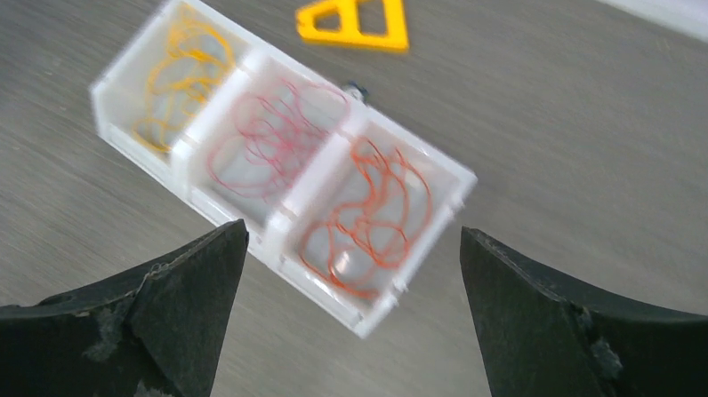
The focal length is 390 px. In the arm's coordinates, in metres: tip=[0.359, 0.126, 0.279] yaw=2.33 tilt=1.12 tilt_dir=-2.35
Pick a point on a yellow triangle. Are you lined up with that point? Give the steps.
Yellow triangle: at (336, 5)
Where the gripper would land if lowered straight down: (374, 263)
Error right in the picture ≈ -0.042 m
Error up in the picture ≈ 0.299 m
Picture right, in the arm's axes = (cos(yaw), sin(yaw)) = (cos(2.33), sin(2.33)) = (-0.688, 0.725)
Picture up, in the arm's axes = (-sin(yaw), cos(yaw)) = (-0.725, -0.688)
Move = error right × picture right + error up × picture up = -0.042 × (-0.688, 0.725) + 0.299 × (-0.725, -0.688) = (-0.188, -0.236) m
Goal = tip + move = (0.359, 0.126) + (-0.188, -0.236) = (0.171, -0.110) m
Length of the move = √((-0.188)² + (-0.236)²) = 0.302 m
Lined up (within 0.02 m)? 0.302 ≥ 0.02, so no
